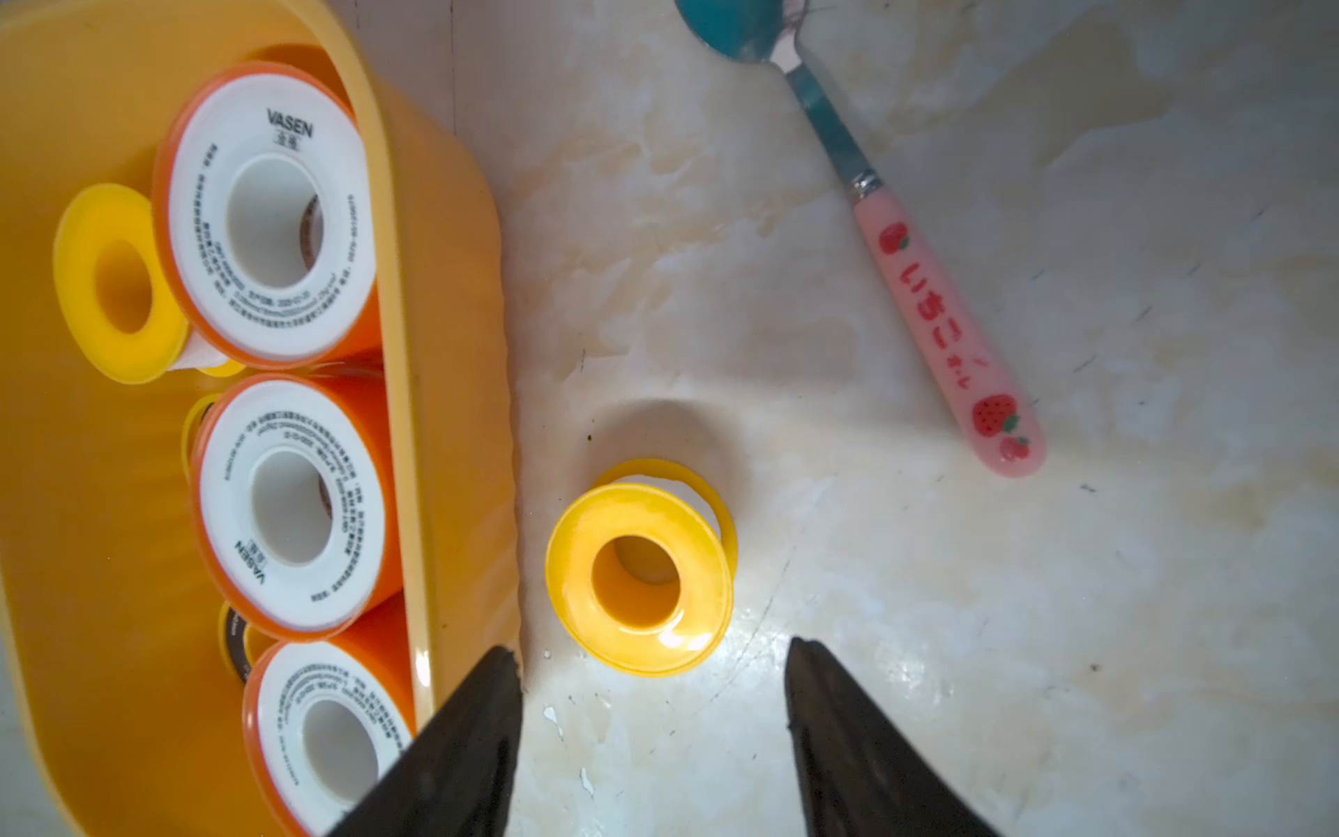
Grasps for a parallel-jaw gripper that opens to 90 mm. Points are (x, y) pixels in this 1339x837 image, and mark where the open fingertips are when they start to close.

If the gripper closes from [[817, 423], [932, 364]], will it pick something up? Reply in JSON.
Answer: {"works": false, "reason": "finger_hits_object"}

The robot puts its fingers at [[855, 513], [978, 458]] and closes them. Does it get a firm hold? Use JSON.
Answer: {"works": false, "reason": "finger_hits_object"}

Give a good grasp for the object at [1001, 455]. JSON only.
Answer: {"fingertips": [[852, 319], [974, 242]]}

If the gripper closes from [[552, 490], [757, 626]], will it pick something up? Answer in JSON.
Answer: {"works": true}

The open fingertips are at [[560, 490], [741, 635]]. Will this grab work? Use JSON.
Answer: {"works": true}

